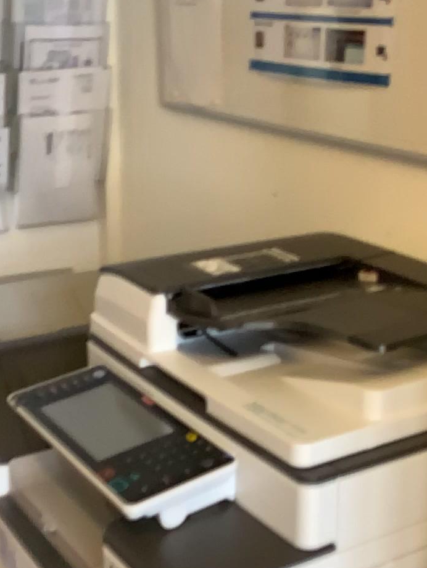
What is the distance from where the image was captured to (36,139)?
239 centimetres

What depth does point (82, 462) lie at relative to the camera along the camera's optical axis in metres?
1.53

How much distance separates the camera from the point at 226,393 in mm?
1264

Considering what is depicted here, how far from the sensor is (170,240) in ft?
7.90

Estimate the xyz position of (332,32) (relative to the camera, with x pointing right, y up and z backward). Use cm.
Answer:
(21, 45, -173)

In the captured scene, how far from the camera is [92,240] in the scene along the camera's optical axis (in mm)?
2582

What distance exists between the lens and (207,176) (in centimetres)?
221

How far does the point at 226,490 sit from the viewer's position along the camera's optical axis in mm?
1200

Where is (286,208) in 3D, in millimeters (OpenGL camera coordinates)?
(149, 154, -1992)

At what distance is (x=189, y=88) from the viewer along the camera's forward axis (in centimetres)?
220

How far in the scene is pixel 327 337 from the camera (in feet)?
4.28

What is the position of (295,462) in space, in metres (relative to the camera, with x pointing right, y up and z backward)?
(0.09, -0.21, -1.12)
